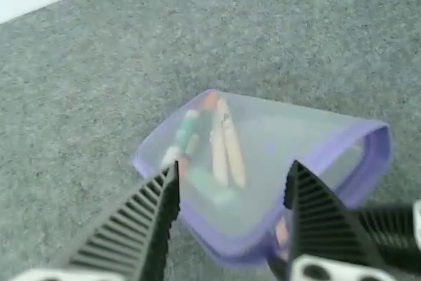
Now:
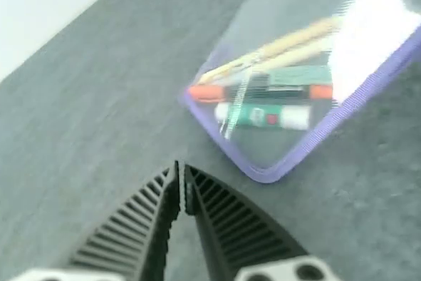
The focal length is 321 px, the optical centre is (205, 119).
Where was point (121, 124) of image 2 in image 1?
[101, 112]
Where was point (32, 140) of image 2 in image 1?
[8, 99]
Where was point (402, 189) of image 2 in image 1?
hidden
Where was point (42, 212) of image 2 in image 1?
[4, 172]
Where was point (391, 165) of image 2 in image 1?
hidden
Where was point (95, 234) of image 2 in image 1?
on the gripper
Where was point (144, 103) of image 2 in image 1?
[128, 100]
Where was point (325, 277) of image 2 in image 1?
on the gripper
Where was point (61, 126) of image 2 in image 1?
[41, 95]
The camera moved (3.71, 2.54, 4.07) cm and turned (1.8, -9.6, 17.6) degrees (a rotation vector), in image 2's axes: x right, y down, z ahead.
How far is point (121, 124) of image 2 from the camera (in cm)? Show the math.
Match in image 1: (101, 112)
Lens distortion: small
Without the rotation = (101, 112) rotated by (-1.8, 9.6, -17.6) degrees = (161, 145)
Parallax in x = 161 - 121 = 40 px
Pixels from centre = 161 - 205 = -44 px
Depth = (focal length · move right - pixels from centre · move ahead) / parallax = (321 · 3.71 - (-44) · 4.07) / 40 = (1190.91 - (-179.08)) / 40 = 1369.99 / 40 = 34.2 cm
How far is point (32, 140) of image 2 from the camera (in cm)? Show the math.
Match in image 1: (8, 99)
Lens distortion: small
Without the rotation = (8, 99) rotated by (-1.8, 9.6, -17.6) degrees = (79, 158)
Parallax in x = 79 - 32 = 47 px
Pixels from centre = 79 - 205 = -126 px
Depth = (focal length · move right - pixels from centre · move ahead) / parallax = (321 · 3.71 - (-126) · 4.07) / 47 = (1190.91 - (-512.82)) / 47 = 1703.73 / 47 = 36.2 cm
